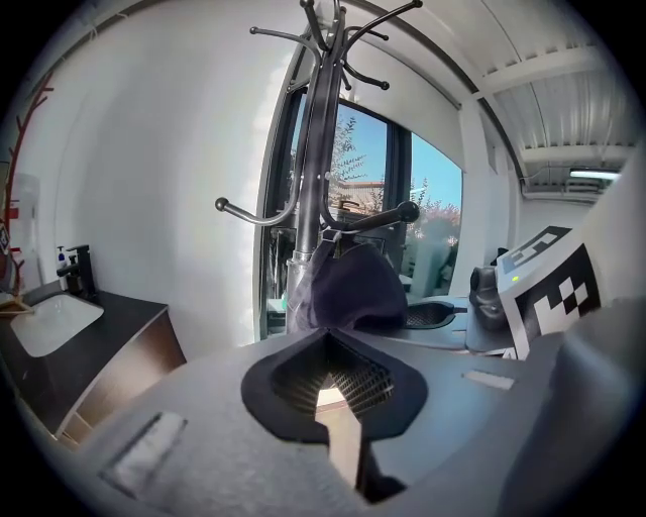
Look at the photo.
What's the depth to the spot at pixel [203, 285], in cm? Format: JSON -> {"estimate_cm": 37.5}
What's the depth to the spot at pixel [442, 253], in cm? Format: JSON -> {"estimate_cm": 115.4}
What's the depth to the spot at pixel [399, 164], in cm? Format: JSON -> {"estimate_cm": 82.1}
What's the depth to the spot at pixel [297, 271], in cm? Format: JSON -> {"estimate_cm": 20.7}
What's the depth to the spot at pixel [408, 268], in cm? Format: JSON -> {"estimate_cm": 106.3}
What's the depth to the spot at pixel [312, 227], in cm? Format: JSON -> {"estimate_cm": 20.5}
